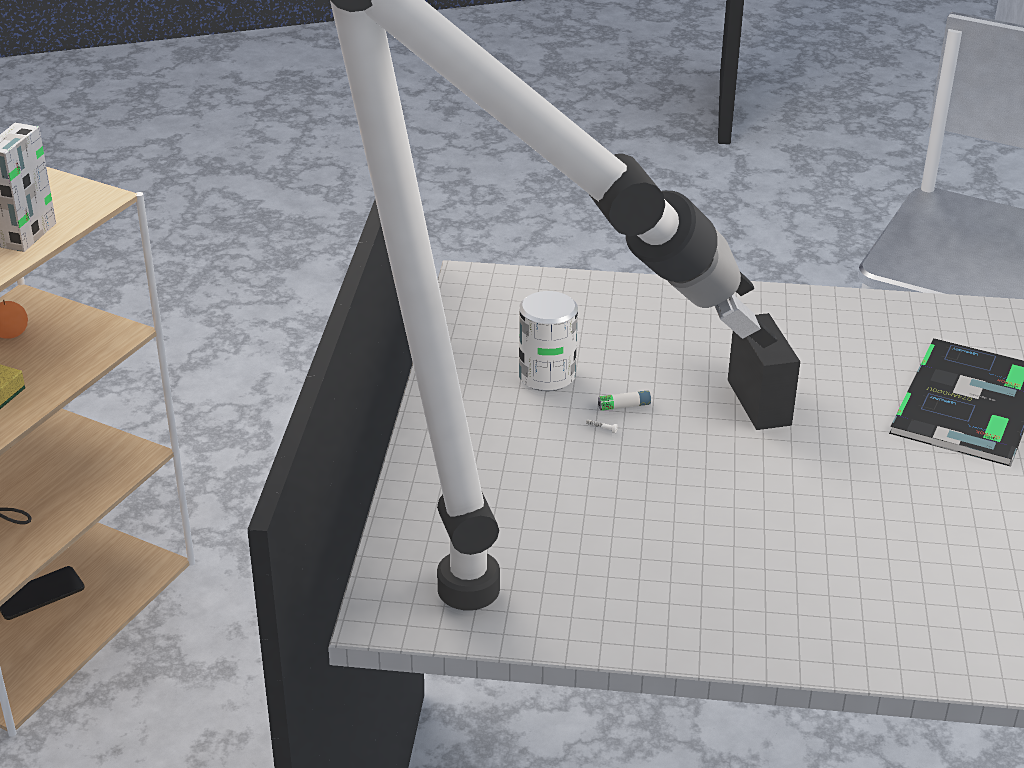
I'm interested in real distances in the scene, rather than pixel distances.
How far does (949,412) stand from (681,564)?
0.450 metres

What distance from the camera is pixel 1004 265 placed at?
3201mm

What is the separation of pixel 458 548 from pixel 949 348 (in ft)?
2.650

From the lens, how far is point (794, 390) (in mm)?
1986

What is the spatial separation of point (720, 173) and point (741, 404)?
252.1 cm

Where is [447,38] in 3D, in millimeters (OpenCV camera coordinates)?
(-53, -285, 1338)

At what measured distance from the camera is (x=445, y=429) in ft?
5.271

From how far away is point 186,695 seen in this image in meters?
2.869

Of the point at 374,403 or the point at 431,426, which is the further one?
the point at 374,403

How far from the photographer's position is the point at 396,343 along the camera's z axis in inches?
90.29

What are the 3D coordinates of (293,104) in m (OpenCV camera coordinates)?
(-0.649, -0.831, 4.818)

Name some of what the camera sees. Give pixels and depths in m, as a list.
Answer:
- box (765, 377): 1.964 m
- battery (624, 400): 2.035 m

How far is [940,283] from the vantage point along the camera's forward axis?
3.144m

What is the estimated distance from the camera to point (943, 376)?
208.8cm

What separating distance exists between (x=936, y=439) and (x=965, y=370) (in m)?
0.160

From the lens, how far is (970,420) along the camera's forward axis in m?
2.010

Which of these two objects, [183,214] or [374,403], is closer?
[374,403]

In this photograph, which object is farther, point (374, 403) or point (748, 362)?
point (374, 403)
